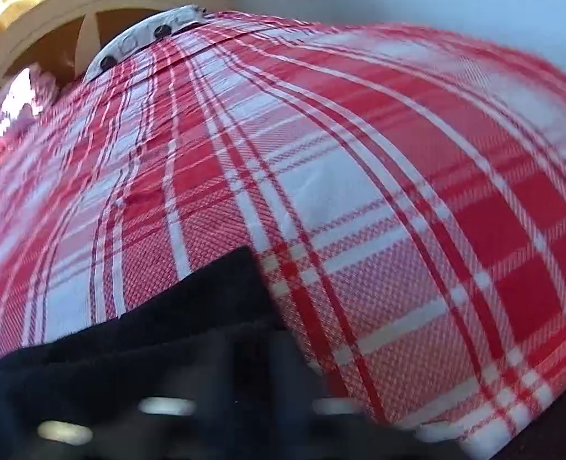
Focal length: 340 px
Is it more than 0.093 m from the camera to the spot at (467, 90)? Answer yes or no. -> Yes.
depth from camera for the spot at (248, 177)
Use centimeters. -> 22.3 cm.
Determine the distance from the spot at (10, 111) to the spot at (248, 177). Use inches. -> 58.6 in.
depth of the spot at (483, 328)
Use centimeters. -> 12.8 cm.
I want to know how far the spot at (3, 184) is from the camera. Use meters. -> 0.650 m.
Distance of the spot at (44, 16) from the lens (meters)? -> 1.193 m.
